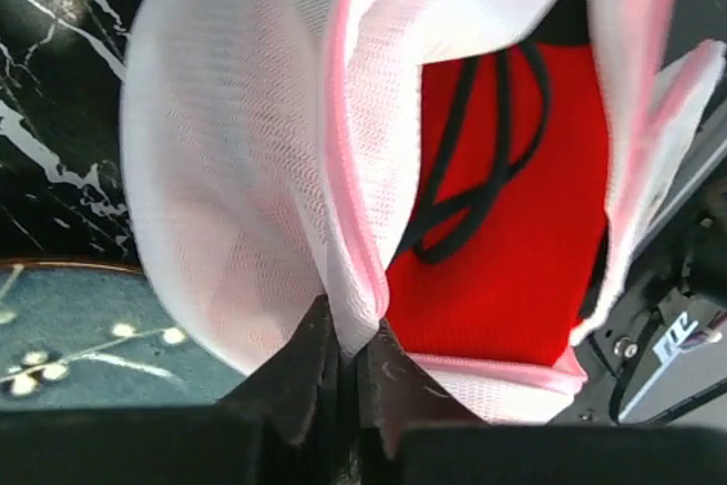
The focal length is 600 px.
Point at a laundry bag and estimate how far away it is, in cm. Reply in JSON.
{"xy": [356, 126], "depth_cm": 12.0}
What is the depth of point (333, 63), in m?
0.111
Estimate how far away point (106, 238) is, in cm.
20.1
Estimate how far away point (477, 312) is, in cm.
16.6
